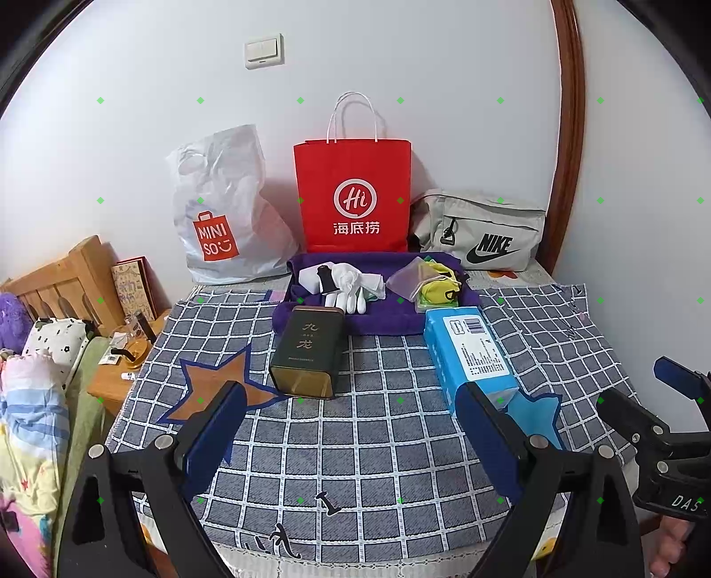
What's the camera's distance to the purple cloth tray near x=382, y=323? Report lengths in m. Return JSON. {"answer_m": 0.426}
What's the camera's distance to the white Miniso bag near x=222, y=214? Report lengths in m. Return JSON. {"answer_m": 0.436}
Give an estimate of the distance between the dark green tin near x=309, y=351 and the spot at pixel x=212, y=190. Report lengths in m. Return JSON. {"answer_m": 0.339}
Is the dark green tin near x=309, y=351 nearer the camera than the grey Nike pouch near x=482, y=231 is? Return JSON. {"answer": true}
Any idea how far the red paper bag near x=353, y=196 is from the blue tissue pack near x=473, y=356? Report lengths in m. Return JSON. {"answer_m": 0.377}
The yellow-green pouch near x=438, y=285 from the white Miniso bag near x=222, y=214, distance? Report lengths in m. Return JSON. {"answer_m": 0.403}
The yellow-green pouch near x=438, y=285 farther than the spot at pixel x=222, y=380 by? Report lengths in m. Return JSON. {"answer_m": 0.081}
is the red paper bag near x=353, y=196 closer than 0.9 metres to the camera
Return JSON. {"answer": true}
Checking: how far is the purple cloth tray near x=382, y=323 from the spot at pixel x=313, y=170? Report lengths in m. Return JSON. {"answer_m": 0.322}
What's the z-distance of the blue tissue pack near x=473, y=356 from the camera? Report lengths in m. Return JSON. {"answer_m": 0.326}
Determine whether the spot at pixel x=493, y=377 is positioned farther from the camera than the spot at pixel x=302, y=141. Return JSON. {"answer": false}
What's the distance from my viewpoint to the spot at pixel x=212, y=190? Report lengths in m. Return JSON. {"answer_m": 0.410}
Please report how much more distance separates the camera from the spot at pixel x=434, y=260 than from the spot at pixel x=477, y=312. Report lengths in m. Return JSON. {"answer_m": 0.172}
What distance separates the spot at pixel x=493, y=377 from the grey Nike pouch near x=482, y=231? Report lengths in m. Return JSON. {"answer_m": 0.371}
